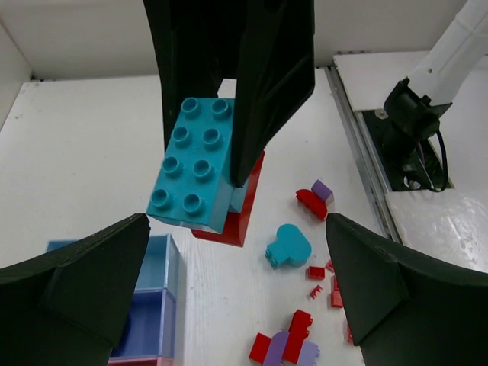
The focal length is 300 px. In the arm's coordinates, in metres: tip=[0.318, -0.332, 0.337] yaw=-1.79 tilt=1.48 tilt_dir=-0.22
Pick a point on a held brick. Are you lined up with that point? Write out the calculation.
Held brick: at (191, 163)
Going straight down, the gripper lands at: (235, 232)
Gap right in the image ≈ -0.018 m
Gap up in the image ≈ 0.015 m
Image right, in the arm's axes = (cos(yaw), sin(yaw)) = (cos(-1.79), sin(-1.79)) = (-0.217, -0.976)
Image up, in the arm's axes = (-sin(yaw), cos(yaw)) = (0.976, -0.217)
Move = gap right · image right + gap up · image up = -0.018 · (-0.217, -0.976) + 0.015 · (0.976, -0.217) = (0.019, 0.014) m
New position = tip + move = (0.318, -0.332) + (0.019, 0.014) = (0.337, -0.318) m
Length of the move = √(0.019² + 0.014²) = 0.024 m
Lined up (within 0.02 m)? 0.024 ≥ 0.02, so no
